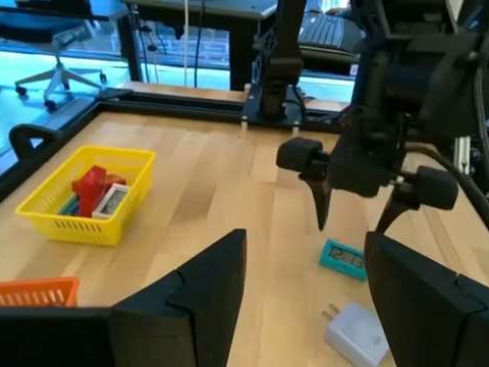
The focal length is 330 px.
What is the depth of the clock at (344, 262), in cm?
43.2
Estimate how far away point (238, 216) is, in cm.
47.6
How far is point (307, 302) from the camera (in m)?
0.37
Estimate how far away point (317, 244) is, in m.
0.45
